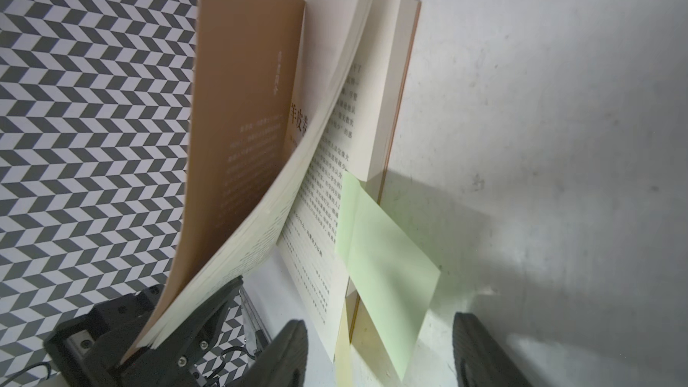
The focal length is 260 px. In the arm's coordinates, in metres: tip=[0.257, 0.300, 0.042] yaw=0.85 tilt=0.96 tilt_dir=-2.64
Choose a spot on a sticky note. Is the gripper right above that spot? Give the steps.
Sticky note: at (393, 272)
Going straight down, the gripper lands at: (353, 322)
Offset right in the picture ≈ -0.005 m (as if seen from straight overhead; perspective puts the point's pixel right of the landing spot)
Offset up in the picture ≈ 0.007 m
Picture right, in the arm's axes = (cos(yaw), sin(yaw)) = (cos(0.85), sin(0.85)) = (0.660, 0.751)
Picture up, in the arm's axes = (-sin(yaw), cos(yaw)) = (-0.751, 0.660)
Move = offset right × picture right + offset up × picture up = -0.005 × (0.660, 0.751) + 0.007 × (-0.751, 0.660) = (-0.009, 0.001) m
New position = tip + move = (0.257, 0.300) + (-0.009, 0.001) = (0.248, 0.301) m
Length of the move = √((-0.009)² + 0.001²) = 0.009 m
Lined up (within 0.02 m)? 0.009 < 0.02, so yes
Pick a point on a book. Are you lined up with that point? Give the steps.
Book: at (280, 65)
Going straight down, the gripper lands at: (353, 322)
Offset right in the picture ≈ -0.079 m
Offset up in the picture ≈ 0.098 m
Picture right, in the arm's axes = (cos(yaw), sin(yaw)) = (cos(0.85), sin(0.85)) = (0.660, 0.751)
Picture up, in the arm's axes = (-sin(yaw), cos(yaw)) = (-0.751, 0.660)
Move = offset right × picture right + offset up × picture up = -0.079 × (0.660, 0.751) + 0.098 × (-0.751, 0.660) = (-0.126, 0.005) m
New position = tip + move = (0.257, 0.300) + (-0.126, 0.005) = (0.131, 0.305) m
Length of the move = √((-0.126)² + 0.005²) = 0.126 m
Lined up (within 0.02 m)? 0.126 ≥ 0.02, so no
